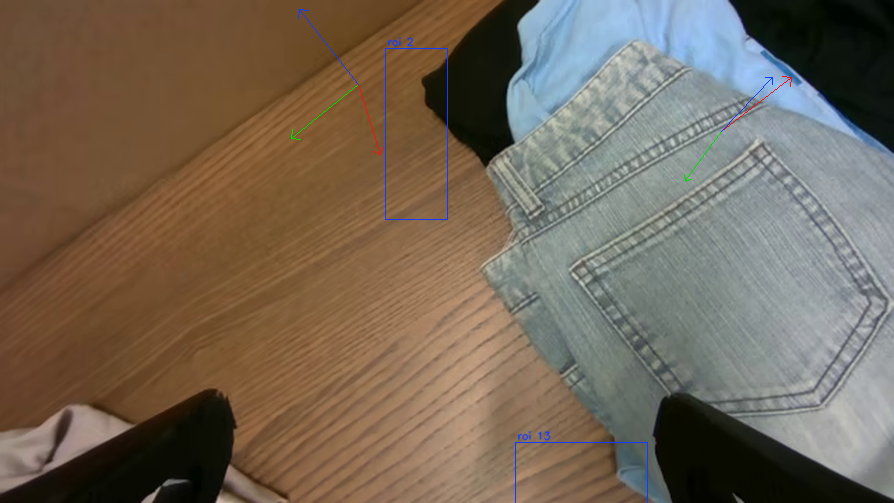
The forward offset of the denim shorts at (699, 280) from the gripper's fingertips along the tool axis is 15.3 centimetres.
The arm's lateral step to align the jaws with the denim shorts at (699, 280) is 14.3 centimetres to the right.
